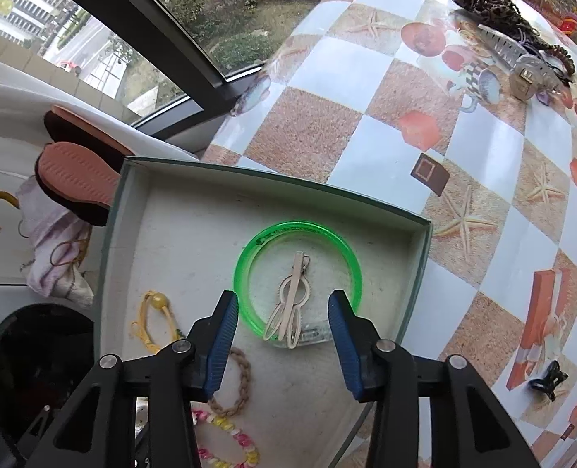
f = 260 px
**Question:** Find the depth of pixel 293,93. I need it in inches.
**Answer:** 6.8

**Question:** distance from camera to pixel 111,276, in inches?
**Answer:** 6.8

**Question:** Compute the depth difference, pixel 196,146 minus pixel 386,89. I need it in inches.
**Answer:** 27.0

